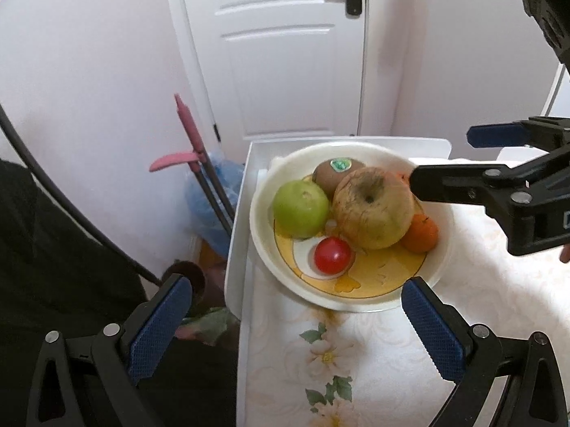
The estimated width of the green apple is 5 cm.
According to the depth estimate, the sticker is 25 cm from the camera.
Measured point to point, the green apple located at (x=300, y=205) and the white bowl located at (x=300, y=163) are 8 cm apart.
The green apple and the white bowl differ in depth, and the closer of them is the green apple.
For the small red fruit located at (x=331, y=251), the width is 3 cm.
